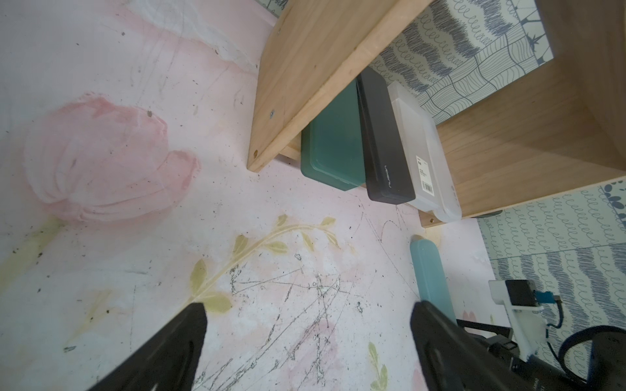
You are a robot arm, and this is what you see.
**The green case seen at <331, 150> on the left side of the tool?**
no

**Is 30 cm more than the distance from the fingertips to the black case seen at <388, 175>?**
yes

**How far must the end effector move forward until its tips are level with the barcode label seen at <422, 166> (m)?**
0.253 m

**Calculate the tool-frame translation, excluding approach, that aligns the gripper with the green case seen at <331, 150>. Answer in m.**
right: 0.022 m, then up: 0.023 m

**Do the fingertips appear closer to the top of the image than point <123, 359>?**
yes

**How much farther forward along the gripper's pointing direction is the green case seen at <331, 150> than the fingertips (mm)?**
148 mm

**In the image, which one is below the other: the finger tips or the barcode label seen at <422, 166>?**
the finger tips

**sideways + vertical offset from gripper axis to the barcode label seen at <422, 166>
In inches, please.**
right: 6.9 in, then down: 1.3 in

